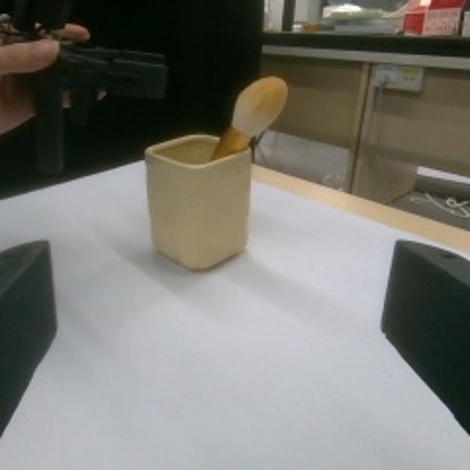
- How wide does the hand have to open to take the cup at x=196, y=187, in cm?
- 9.6 centimeters
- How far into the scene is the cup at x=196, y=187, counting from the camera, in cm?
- 36.8 centimeters
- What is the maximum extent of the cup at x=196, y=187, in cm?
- 14.0 centimeters
